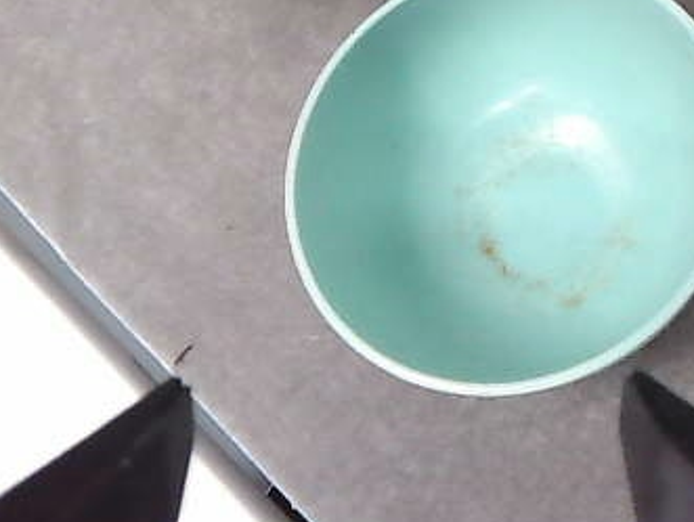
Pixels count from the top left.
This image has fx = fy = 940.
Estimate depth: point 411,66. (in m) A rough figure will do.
About 0.28 m.
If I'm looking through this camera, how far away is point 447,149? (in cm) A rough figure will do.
It's 30 cm away.
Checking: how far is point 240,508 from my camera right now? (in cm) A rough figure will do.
I'd estimate 31 cm.
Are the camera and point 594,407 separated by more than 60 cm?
No.
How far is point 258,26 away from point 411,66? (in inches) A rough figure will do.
It comes to 4 in.
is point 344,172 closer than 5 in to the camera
No.
